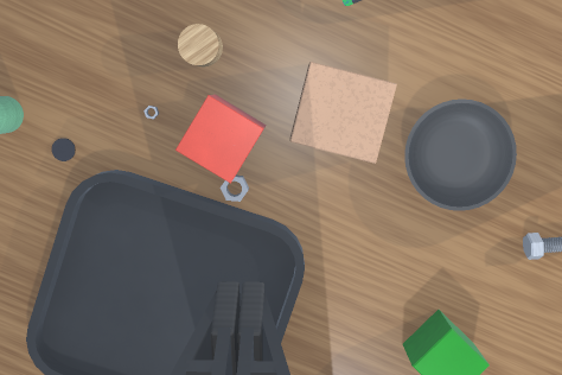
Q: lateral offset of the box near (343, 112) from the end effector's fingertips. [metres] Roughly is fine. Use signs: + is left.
-0.05
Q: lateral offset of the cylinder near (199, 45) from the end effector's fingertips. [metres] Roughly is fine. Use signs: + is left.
0.06
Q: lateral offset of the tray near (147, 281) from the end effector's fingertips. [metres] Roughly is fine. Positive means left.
0.11
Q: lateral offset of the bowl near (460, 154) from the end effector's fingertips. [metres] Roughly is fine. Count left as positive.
-0.14
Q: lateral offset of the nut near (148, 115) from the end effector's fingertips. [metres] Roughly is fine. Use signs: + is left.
0.10
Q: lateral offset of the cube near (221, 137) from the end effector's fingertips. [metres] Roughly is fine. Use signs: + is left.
0.04
